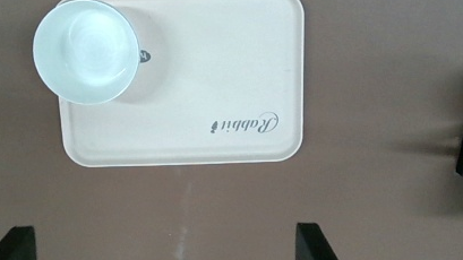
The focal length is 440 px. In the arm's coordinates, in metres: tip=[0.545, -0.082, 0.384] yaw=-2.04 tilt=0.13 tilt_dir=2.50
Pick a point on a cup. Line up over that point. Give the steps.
Cup: at (85, 40)
Spot straight below the gripper: (194, 49)
Offset right in the image ≈ -0.132 m
Offset up in the image ≈ 0.016 m
Image right, in the arm's axes = (cos(yaw), sin(yaw)) = (cos(-2.04), sin(-2.04)) = (-0.452, -0.892)
Image up, in the arm's axes = (-sin(yaw), cos(yaw)) = (0.892, -0.452)
Move = offset right · image right + offset up · image up = -0.132 · (-0.452, -0.892) + 0.016 · (0.892, -0.452) = (0.074, 0.111) m
Target = tip + move = (0.545, -0.082) + (0.074, 0.111) = (0.619, 0.029) m
Distance to move = √(0.074² + 0.111²) = 0.133 m
Lined up already (within 0.02 m)? 0.133 ≥ 0.02, so no
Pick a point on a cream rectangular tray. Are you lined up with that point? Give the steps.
Cream rectangular tray: at (216, 95)
Spot straight below the gripper: (194, 49)
Offset right in the image ≈ 0.027 m
Offset up in the image ≈ -0.059 m
Image right, in the arm's axes = (cos(yaw), sin(yaw)) = (cos(-2.04), sin(-2.04)) = (-0.452, -0.892)
Image up, in the arm's axes = (-sin(yaw), cos(yaw)) = (0.892, -0.452)
Move = offset right · image right + offset up · image up = 0.027 · (-0.452, -0.892) + (-0.059) · (0.892, -0.452) = (-0.065, 0.003) m
Target = tip + move = (0.545, -0.082) + (-0.065, 0.003) = (0.480, -0.079) m
Distance to move = √((-0.065)² + 0.003²) = 0.065 m
Lined up (within 0.02 m)? 0.065 ≥ 0.02, so no
